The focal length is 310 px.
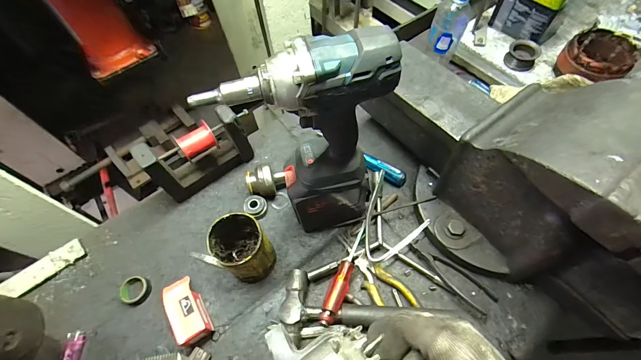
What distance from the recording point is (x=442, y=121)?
0.454 m

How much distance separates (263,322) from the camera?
1.561 feet

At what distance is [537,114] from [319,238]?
0.355 metres

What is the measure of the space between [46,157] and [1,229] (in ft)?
1.110

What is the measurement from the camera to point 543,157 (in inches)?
12.08

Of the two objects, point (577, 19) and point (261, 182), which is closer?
point (261, 182)

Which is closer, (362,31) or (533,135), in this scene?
(362,31)

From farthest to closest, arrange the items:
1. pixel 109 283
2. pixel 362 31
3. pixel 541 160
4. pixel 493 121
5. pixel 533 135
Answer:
pixel 109 283 → pixel 493 121 → pixel 533 135 → pixel 541 160 → pixel 362 31

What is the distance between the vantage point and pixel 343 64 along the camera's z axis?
0.268 meters

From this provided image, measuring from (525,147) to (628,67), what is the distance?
0.445 metres

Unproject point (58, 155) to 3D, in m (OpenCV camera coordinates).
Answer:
(-0.723, -0.068, 0.862)

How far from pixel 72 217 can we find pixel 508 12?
1.048m

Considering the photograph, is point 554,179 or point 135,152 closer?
point 554,179

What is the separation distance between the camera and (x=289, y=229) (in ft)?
1.796

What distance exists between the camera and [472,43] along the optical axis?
2.329 ft

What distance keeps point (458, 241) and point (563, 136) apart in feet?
0.722

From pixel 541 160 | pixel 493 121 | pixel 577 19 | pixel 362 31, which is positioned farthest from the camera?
pixel 577 19

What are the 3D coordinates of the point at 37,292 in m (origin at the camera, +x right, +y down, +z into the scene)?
(-0.453, 0.181, 0.500)

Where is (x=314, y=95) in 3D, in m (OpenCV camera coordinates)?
(-0.005, -0.075, 0.276)

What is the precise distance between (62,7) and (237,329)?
59.0 cm

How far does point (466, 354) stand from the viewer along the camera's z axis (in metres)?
0.235

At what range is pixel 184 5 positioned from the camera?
827 mm

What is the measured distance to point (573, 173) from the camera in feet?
0.927
